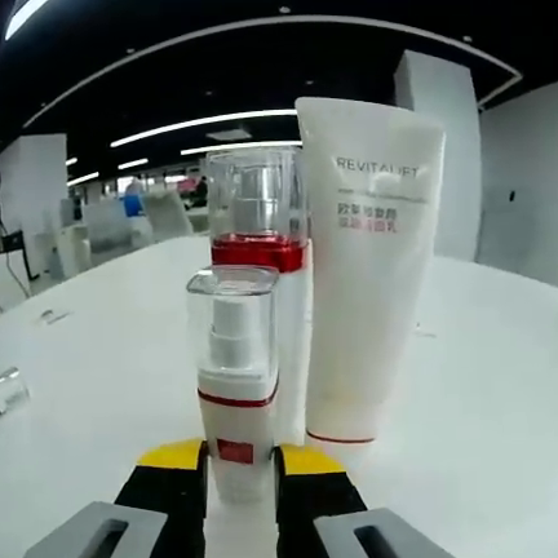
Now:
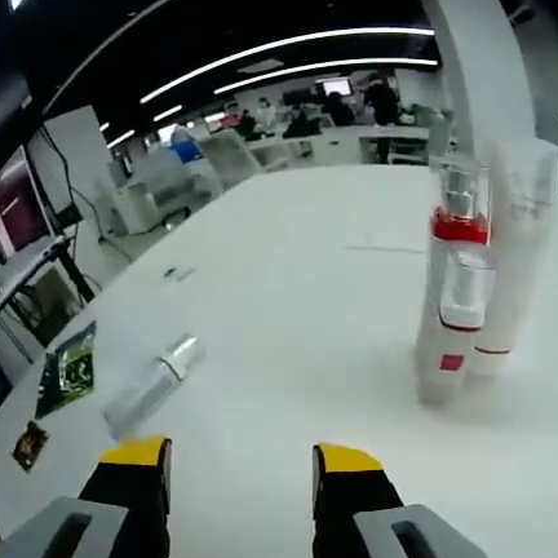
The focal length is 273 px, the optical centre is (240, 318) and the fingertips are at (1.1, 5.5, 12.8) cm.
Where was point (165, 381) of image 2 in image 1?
out of view
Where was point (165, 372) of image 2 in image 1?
out of view
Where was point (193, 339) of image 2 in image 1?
[16, 373]
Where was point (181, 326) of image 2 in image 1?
[24, 364]
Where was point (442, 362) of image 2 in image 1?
[220, 450]
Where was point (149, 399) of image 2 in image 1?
out of view
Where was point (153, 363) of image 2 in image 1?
out of view
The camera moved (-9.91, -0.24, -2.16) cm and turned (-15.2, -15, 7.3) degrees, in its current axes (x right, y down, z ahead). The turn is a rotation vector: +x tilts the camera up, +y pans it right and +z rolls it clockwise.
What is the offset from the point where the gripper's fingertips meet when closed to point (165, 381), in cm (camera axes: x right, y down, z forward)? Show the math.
In image 1: out of view, so can't triangulate
Depth ≈ 24.4 cm
Right of the camera ≈ -7.0 cm
Down from the camera ≈ 5.9 cm
From the fingertips = (right, down, depth) − fingertips = (-7.0, 5.9, 24.4) − (1.1, 5.5, 12.8) = (-8.1, 0.4, 11.6) cm
Between the fingers? no
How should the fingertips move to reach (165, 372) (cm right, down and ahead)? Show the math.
In image 1: out of view, so can't triangulate
Depth ≈ 24.2 cm
Right of the camera ≈ -6.8 cm
Down from the camera ≈ 5.0 cm
From the fingertips = (right, down, depth) − fingertips = (-6.8, 5.0, 24.2) − (1.1, 5.5, 12.8) = (-7.9, -0.5, 11.4) cm
Between the fingers? no
